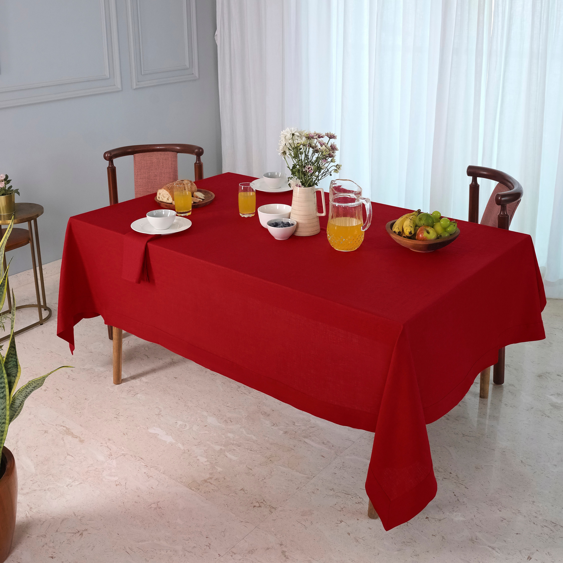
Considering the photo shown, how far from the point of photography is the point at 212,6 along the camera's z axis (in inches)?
173

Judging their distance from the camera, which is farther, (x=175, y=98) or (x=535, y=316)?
(x=175, y=98)

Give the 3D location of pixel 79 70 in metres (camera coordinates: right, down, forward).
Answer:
(-1.21, -1.26, 3.64)

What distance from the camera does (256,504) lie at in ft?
6.53

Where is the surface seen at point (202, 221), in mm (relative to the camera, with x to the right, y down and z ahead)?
(-306, -233, 2373)

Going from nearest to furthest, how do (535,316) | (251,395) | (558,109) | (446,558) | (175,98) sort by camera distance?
1. (446,558)
2. (535,316)
3. (251,395)
4. (558,109)
5. (175,98)

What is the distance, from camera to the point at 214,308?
79.7 inches

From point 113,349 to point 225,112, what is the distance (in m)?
2.44

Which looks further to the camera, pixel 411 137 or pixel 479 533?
pixel 411 137

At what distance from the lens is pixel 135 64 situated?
396 cm

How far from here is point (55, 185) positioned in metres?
3.68

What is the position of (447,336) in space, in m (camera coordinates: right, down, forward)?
(0.48, 0.16, 1.75)

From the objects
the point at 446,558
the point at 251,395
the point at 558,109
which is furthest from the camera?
the point at 558,109

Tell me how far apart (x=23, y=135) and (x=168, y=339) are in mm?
1910

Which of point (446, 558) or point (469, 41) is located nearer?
point (446, 558)

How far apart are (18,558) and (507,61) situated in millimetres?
3113

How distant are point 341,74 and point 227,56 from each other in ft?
3.04

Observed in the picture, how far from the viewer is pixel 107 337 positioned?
120 inches

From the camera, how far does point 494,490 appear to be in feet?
6.64

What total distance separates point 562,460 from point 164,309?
4.95ft

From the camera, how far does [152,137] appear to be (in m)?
4.21

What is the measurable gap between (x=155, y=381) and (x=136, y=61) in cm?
230

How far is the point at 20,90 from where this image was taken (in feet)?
11.0
